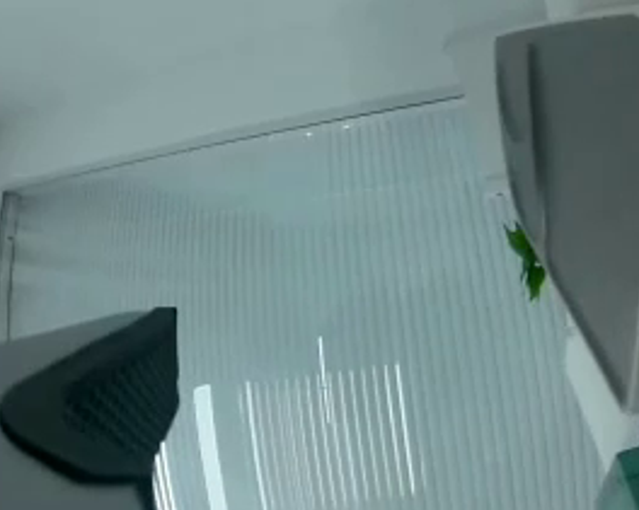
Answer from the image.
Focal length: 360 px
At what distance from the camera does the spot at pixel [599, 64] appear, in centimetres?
about 10.7 centimetres
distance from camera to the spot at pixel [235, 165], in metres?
about 0.844 metres
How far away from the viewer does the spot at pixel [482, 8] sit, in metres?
about 0.630 metres
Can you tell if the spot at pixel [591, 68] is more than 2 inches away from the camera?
yes
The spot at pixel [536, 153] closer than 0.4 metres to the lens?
yes
